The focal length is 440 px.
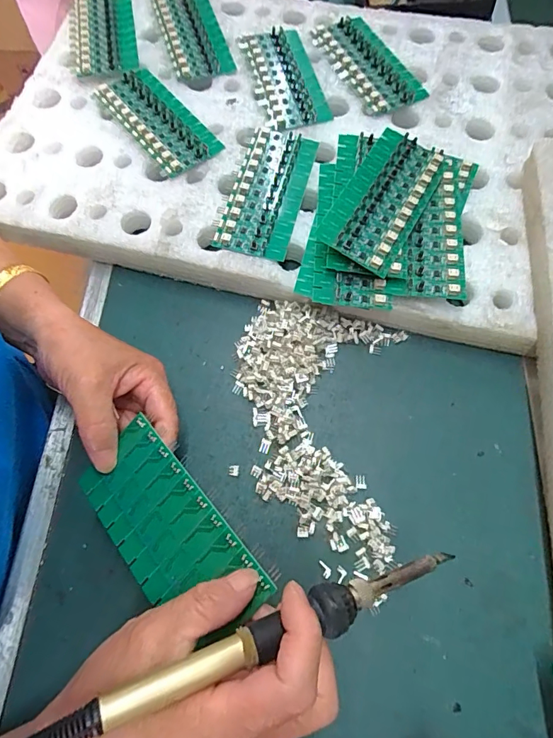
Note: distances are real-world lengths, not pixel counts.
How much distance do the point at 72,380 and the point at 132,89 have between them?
33.2 cm

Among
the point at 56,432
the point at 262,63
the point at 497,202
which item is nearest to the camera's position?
the point at 56,432

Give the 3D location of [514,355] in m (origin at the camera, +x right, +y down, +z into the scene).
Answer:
(0.199, -0.011, 0.375)

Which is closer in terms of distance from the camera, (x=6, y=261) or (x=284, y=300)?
(x=6, y=261)

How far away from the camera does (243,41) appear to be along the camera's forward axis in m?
0.466

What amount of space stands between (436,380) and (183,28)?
455mm

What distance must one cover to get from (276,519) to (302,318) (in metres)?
0.164

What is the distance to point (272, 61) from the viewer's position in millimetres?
458

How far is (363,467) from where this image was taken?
34.1cm

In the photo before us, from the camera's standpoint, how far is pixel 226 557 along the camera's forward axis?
239 mm

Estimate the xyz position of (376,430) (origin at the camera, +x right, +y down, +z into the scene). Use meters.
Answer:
(0.081, 0.049, 0.357)

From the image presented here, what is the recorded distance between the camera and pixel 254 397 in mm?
357

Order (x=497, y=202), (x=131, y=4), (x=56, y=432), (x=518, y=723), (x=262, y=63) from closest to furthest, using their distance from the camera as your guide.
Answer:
(x=518, y=723) → (x=56, y=432) → (x=497, y=202) → (x=262, y=63) → (x=131, y=4)

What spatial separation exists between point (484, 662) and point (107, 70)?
0.601m

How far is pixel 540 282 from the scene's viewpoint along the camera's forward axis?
0.342m

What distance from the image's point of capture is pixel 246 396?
0.359 meters

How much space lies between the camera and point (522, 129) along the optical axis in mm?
424

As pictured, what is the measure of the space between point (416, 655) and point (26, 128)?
1.835 feet

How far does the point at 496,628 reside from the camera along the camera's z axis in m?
0.301

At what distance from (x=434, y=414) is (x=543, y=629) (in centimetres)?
15.9

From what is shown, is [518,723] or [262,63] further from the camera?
[262,63]

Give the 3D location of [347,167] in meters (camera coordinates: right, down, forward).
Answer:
(0.061, -0.173, 0.384)

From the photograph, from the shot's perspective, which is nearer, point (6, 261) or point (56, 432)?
point (6, 261)
